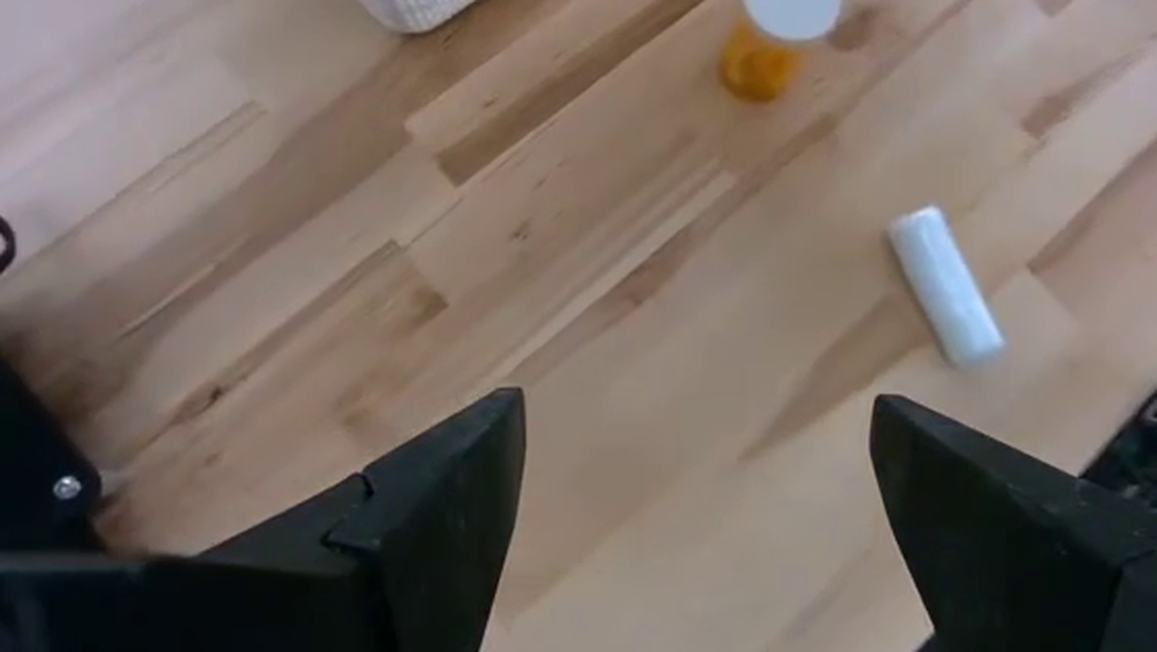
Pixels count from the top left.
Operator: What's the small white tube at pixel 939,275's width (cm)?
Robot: Around 2.7 cm
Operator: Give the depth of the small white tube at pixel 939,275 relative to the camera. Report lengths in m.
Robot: Around 0.329 m
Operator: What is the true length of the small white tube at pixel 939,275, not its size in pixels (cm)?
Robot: Around 8.0 cm
